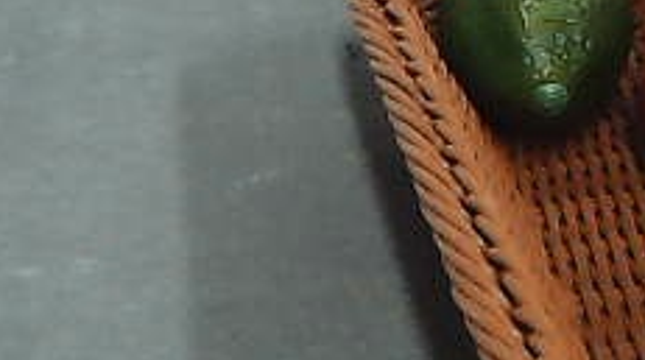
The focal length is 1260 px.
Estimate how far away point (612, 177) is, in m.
0.358
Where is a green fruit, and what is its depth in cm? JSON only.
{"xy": [534, 12], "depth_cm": 35.5}
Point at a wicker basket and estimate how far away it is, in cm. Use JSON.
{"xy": [615, 283], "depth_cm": 31.9}
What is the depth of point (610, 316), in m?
0.309
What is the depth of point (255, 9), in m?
0.514
